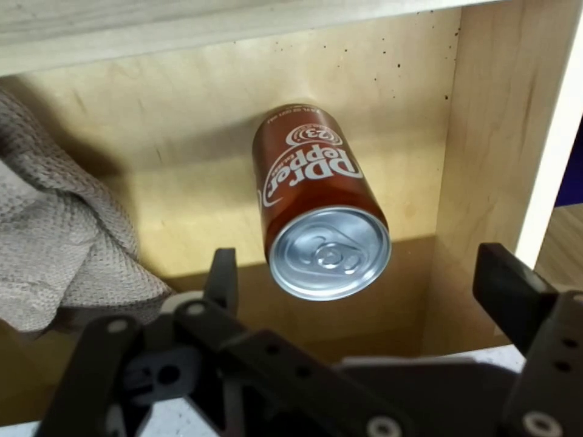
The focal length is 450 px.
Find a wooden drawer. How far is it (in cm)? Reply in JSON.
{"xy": [451, 79], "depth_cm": 25.9}
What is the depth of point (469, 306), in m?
0.29
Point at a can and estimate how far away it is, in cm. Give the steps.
Location: (327, 240)
Edges: (260, 208), (373, 194)
Size in pixels = sqrt((373 - 260)**2 + (208 - 194)**2) = 114 px
Actual size ~ 5.1 cm
Distance from the camera = focal length * actual size / size in pixels = 450 * 5.1 / 114 = 20.1 cm
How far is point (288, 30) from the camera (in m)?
0.15
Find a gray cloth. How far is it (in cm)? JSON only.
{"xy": [46, 234], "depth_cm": 25.5}
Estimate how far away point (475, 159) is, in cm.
24.8
